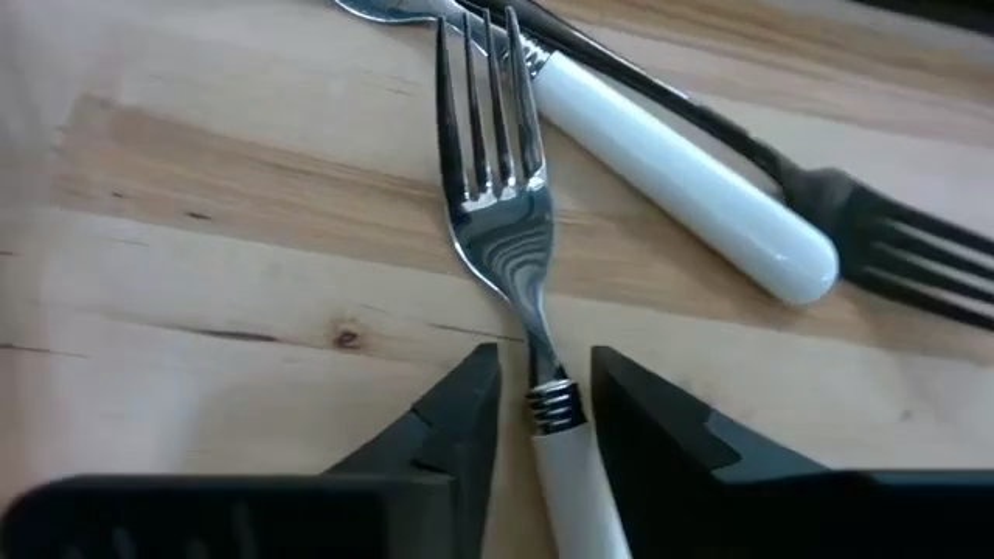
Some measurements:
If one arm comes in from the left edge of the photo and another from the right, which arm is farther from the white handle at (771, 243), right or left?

left

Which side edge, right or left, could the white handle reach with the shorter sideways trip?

right

